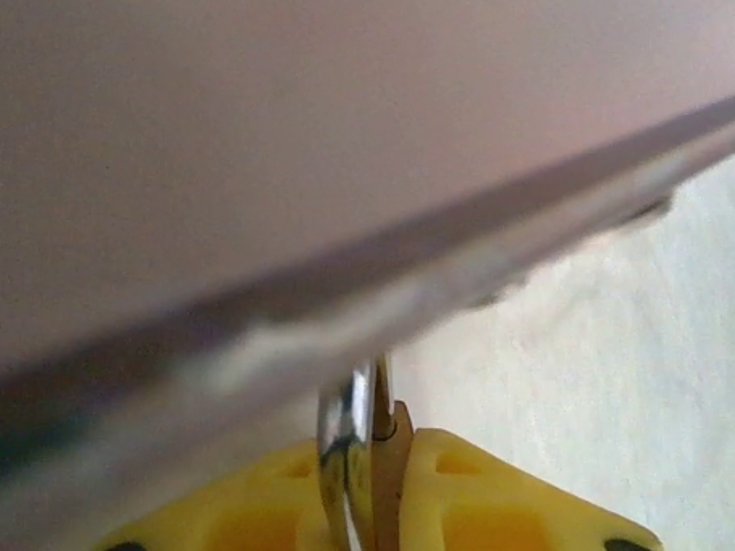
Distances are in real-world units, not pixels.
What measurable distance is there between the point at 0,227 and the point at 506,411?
11.7cm

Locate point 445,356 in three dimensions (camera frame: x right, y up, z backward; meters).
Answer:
(0.017, -0.018, -0.142)

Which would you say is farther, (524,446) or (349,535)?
(524,446)

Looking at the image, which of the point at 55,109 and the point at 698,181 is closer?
the point at 55,109

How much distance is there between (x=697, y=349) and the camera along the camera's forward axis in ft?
0.750

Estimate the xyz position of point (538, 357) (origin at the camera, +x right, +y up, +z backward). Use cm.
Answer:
(4.4, -2.1, -16.5)

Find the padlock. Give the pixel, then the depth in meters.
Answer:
(349, 492), 0.074 meters

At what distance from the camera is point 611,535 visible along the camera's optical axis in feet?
0.215

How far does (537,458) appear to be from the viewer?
16.3cm

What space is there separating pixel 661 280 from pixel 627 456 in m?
0.060

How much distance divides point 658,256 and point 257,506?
0.181 metres

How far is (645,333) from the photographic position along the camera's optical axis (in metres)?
0.204

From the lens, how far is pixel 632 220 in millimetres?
203

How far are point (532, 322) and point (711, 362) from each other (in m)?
0.114

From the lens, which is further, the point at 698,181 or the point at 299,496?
the point at 698,181

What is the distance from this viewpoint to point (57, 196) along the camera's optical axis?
8.4 centimetres

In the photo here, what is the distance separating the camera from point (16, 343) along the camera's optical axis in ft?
0.278

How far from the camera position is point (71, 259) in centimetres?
8.7
